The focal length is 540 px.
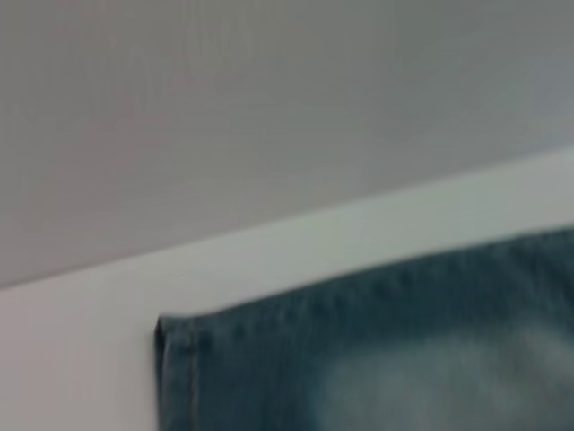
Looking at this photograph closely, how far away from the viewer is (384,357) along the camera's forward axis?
0.35 meters

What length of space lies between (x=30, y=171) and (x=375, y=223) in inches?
10.21

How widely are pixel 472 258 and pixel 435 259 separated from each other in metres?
0.03

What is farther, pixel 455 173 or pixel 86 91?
pixel 455 173

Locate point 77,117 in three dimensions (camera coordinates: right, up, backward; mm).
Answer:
(-126, 62, -340)

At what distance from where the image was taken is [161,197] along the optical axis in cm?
40.1

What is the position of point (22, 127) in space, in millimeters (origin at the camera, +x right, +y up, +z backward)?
(-155, 55, -332)

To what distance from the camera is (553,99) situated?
0.50 metres

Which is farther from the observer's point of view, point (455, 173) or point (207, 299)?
point (455, 173)

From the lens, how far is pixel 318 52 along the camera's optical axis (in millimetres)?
376

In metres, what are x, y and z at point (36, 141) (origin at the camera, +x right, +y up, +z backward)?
(-0.151, 0.047, -0.341)

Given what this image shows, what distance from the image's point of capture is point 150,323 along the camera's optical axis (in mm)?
366

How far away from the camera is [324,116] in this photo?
410 millimetres

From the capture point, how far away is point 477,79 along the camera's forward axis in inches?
17.64

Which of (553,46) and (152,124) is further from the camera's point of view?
(553,46)

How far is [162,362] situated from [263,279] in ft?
0.31

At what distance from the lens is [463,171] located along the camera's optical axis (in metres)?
0.51

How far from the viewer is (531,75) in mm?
470

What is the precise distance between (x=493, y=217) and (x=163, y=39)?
0.961ft

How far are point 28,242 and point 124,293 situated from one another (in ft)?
0.24

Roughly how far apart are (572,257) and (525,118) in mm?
145
